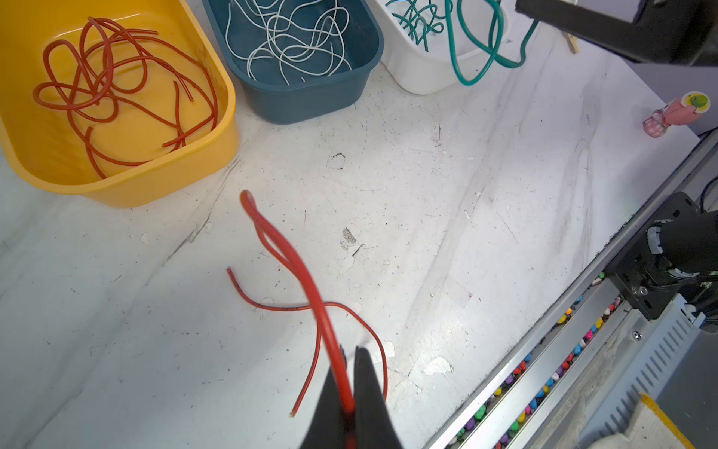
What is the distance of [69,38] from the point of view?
0.278 metres

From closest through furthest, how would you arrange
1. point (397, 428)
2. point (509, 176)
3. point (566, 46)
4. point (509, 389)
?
point (397, 428)
point (509, 389)
point (509, 176)
point (566, 46)

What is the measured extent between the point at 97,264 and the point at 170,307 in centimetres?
7.5

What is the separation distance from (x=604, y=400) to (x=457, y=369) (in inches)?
6.55

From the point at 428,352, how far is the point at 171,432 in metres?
0.227

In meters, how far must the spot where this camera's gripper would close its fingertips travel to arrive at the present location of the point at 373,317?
0.163

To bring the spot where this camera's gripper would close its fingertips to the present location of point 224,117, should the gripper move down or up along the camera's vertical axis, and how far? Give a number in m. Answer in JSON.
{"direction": "up", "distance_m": 0.133}

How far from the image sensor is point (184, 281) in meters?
0.233

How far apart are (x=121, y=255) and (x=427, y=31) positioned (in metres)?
0.458

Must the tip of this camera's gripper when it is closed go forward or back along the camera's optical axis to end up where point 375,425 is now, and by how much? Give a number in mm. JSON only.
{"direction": "back", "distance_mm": 33}

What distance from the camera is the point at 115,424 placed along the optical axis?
0.197 m

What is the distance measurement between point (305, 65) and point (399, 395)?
364mm

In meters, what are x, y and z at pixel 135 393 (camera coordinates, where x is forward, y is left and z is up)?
(0.204, 0.175, -0.130)

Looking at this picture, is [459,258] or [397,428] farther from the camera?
[459,258]

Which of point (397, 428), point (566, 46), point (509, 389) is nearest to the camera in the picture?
point (397, 428)

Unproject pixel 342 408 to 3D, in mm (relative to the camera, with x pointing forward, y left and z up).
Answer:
(65, 3, -45)

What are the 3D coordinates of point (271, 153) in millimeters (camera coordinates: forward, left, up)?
(284, 91, 70)

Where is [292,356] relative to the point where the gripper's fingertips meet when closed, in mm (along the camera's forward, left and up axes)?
(136, 54, -64)

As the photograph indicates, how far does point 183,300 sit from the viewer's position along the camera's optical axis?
0.229 metres

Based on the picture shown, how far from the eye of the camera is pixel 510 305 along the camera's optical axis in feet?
0.913

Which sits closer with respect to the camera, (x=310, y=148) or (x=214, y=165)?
(x=214, y=165)

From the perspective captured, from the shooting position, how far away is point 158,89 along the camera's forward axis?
280mm

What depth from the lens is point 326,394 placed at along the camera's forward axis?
0.070 metres

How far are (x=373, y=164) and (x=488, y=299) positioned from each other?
19.1cm

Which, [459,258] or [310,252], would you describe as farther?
[459,258]

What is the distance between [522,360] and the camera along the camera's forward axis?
0.874 feet

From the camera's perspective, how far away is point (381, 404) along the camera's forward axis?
68 millimetres
